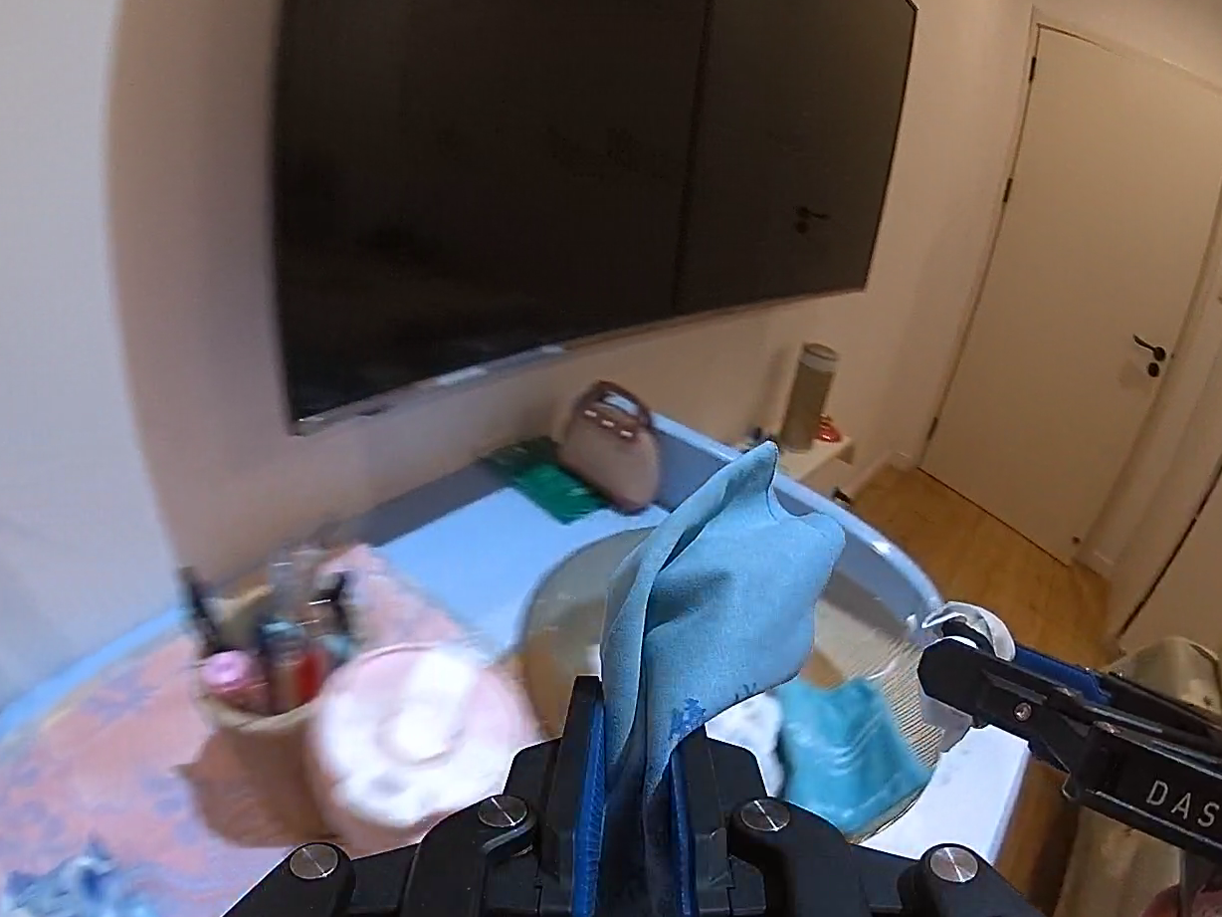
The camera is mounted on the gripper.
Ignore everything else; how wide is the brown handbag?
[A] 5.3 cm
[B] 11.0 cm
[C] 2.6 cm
[B] 11.0 cm
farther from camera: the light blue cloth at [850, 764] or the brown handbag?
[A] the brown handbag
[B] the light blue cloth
[A] the brown handbag
